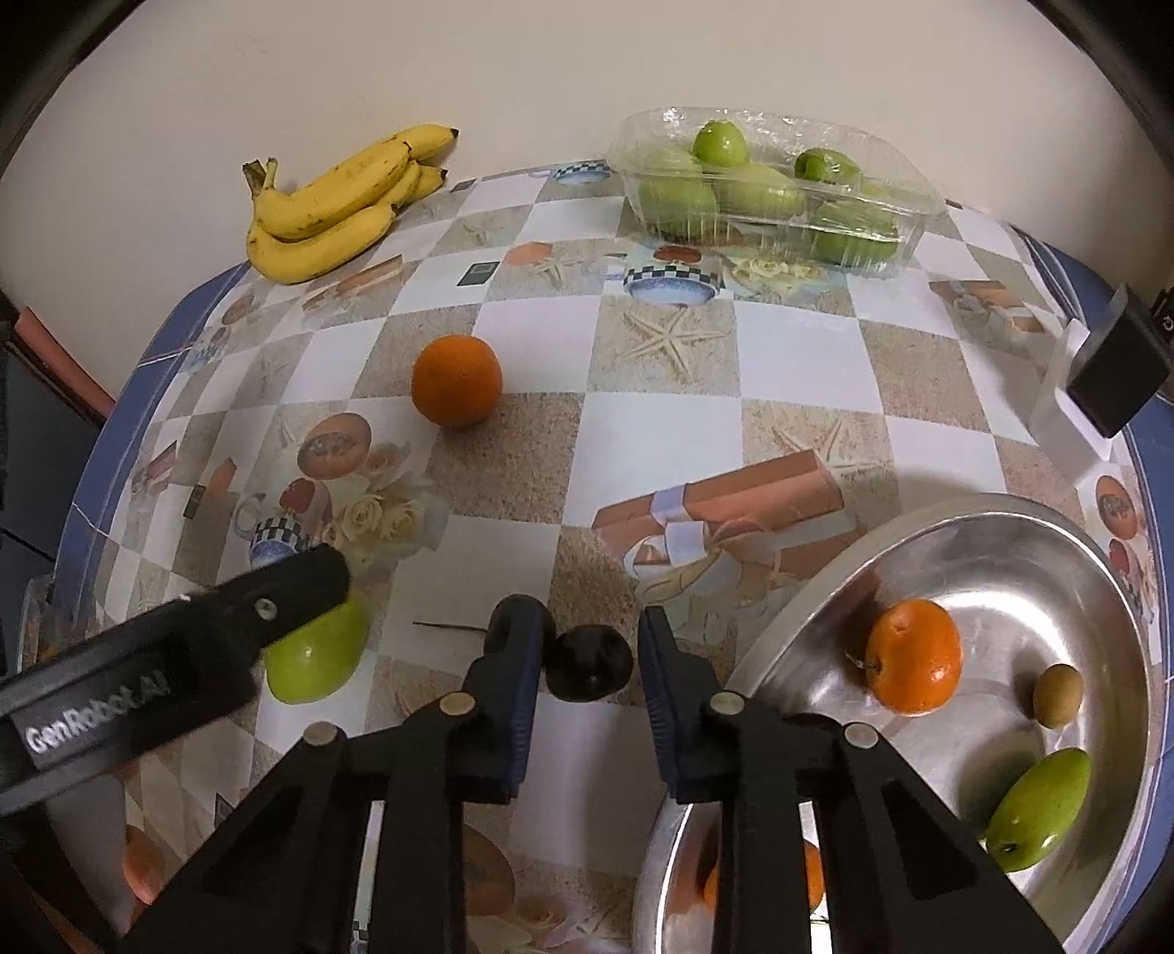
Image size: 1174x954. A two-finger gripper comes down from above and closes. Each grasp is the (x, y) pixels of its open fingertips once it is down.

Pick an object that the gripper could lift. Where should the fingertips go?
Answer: [[409, 437], [525, 360]]

